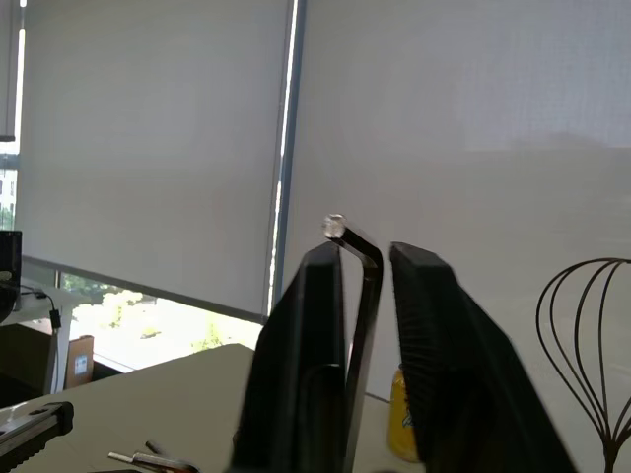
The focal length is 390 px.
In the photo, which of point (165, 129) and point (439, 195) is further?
point (165, 129)

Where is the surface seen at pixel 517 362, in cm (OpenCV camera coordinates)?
(3.5, 2.1, 6.5)

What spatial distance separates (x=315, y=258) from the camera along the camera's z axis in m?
0.082

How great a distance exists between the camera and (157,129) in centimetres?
105.0

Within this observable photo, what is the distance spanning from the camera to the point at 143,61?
3.510 feet

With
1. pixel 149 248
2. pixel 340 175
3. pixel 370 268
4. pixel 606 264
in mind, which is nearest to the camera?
pixel 370 268

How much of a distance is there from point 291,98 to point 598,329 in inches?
26.95

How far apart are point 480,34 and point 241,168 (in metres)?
0.554

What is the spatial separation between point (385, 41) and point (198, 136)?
0.508m

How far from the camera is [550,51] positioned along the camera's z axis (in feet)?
1.897

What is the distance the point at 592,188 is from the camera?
1.816 ft

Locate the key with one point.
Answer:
(364, 305)

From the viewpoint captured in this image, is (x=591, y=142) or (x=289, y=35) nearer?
(x=591, y=142)

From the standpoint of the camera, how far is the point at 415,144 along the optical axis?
694mm

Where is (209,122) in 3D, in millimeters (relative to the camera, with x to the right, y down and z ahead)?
(-249, -281, 961)

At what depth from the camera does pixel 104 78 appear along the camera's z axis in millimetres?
1159

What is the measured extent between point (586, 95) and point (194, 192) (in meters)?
0.824

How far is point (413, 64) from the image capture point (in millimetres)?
692
